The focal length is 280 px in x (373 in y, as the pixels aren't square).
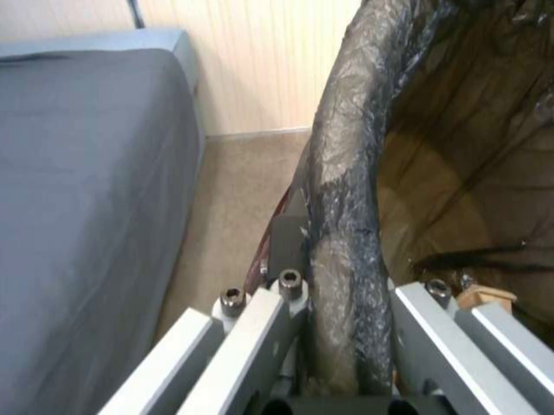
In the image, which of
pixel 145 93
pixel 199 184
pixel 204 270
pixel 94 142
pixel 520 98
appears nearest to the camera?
pixel 520 98

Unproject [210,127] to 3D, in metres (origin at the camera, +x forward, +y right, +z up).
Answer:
(0.917, -0.216, 0.201)

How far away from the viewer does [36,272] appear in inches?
12.39

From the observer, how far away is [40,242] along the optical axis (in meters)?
0.339

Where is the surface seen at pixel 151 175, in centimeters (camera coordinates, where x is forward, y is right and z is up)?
(48.3, -21.7, 4.4)

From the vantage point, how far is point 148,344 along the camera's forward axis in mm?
453

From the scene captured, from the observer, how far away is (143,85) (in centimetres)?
54.9

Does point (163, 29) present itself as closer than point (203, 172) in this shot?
Yes

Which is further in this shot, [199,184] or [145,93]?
[199,184]

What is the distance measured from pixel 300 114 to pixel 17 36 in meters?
0.815

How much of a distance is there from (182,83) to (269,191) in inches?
11.82

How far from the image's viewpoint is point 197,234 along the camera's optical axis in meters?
0.724

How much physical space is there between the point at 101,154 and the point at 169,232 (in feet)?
0.514

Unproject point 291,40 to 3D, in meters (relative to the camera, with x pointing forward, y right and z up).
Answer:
(0.774, 0.037, 0.348)

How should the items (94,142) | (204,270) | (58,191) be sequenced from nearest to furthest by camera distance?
(58,191), (94,142), (204,270)

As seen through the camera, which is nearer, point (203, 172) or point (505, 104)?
point (505, 104)

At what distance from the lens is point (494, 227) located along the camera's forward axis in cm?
22.3

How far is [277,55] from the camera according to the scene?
79.5 cm

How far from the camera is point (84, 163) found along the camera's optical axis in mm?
421

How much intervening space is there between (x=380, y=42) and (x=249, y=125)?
818 mm

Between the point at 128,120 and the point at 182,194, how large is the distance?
161mm

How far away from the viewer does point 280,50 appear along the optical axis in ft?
2.588

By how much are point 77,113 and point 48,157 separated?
0.320 feet
